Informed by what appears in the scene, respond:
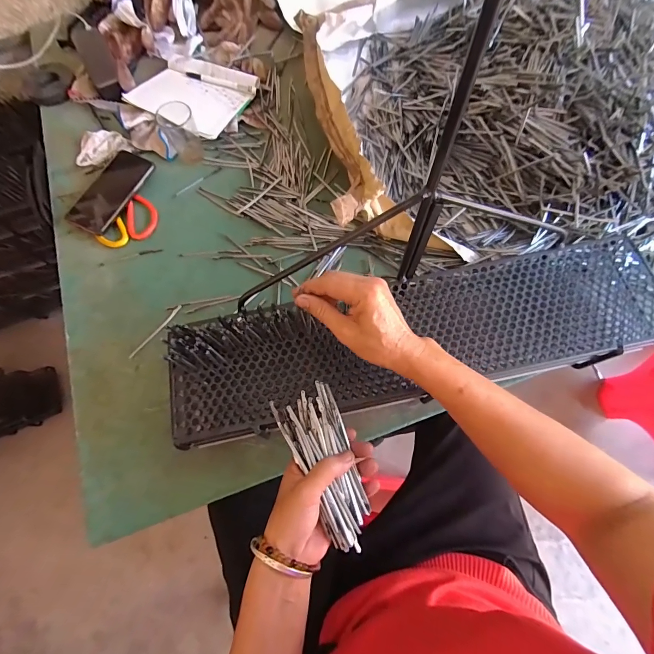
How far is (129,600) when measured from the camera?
3.093 ft

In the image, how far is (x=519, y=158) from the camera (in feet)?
1.713

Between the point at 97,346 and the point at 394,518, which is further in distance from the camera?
the point at 97,346

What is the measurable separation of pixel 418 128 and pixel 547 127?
0.195m

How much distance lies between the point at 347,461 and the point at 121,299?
1.410 ft

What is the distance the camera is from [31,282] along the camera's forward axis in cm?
102.7

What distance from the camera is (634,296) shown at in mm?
414

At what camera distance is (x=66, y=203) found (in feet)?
1.905

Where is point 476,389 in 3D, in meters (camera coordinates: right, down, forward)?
(0.133, 0.055, 0.296)

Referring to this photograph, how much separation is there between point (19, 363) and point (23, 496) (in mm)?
613

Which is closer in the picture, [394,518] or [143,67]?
[394,518]

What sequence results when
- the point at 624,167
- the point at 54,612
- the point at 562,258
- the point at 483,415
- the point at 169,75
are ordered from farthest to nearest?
the point at 54,612
the point at 169,75
the point at 624,167
the point at 562,258
the point at 483,415

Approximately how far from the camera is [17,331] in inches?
49.54

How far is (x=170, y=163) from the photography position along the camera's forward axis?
0.612 meters

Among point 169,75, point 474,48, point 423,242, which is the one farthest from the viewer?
point 169,75

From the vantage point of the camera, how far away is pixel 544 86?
509 mm

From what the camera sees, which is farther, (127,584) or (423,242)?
(127,584)

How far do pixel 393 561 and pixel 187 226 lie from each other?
0.591 m

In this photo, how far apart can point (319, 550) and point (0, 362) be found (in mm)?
1644

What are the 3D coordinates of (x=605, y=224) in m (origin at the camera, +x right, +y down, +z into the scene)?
(0.426, -0.157, 0.509)

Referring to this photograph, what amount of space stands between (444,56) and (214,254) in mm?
558

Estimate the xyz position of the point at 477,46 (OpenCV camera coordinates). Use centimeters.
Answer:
(8.4, -15.7, 18.7)

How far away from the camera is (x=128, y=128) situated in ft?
2.020
